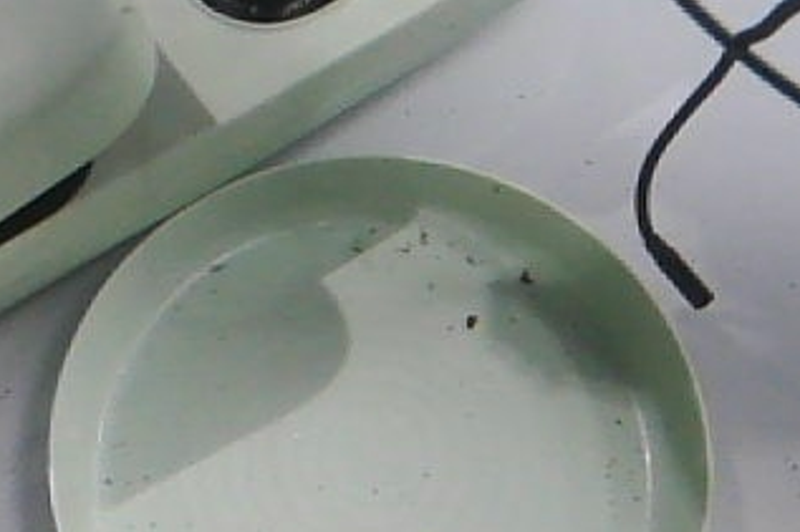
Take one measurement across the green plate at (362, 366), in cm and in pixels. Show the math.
Physical span ≈ 18.3 cm
Edge pixels: (76, 338), (705, 506)
Span in the image = √((705 − 76)² + (506 − 338)²) = 651 px
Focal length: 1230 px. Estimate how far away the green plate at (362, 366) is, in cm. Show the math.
Distance from the camera = focal length × physical span / span in the image = 1230 × 18.3 / 651 = 34.6 cm
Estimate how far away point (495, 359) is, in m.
0.372
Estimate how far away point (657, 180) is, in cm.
40.2
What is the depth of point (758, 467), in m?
0.365
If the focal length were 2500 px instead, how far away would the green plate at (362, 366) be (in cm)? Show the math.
Distance from the camera = focal length × physical span / span in the image = 2500 × 18.3 / 651 = 70.3 cm
